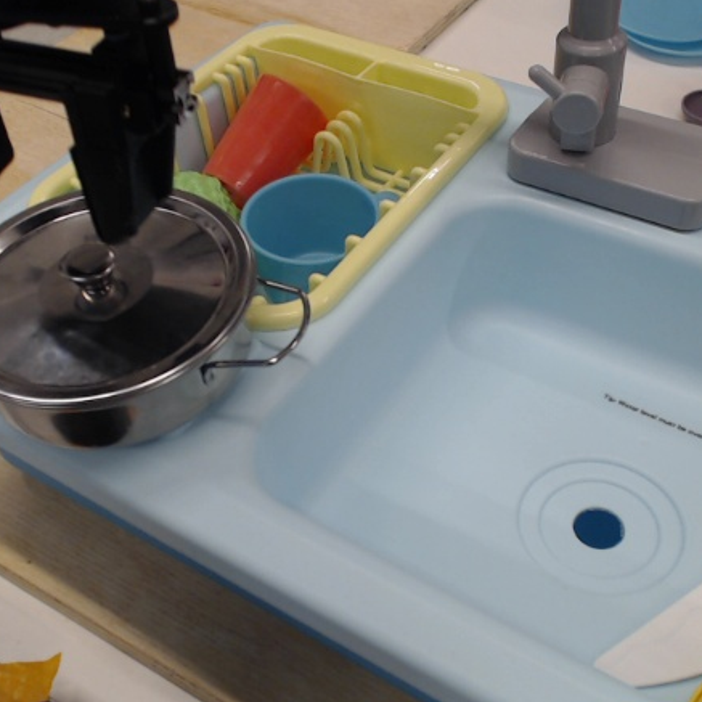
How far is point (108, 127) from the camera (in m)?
0.236
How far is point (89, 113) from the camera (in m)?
0.235
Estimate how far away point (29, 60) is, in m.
0.246
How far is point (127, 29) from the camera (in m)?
0.223
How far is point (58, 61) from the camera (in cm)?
24.5
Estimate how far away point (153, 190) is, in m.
0.274
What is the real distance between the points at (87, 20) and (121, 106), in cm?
2.1
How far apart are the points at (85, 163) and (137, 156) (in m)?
0.018
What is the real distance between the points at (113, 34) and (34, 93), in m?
0.028
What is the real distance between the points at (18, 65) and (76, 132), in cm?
2.4
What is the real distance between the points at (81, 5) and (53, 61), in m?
0.023
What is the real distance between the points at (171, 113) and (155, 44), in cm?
1.7
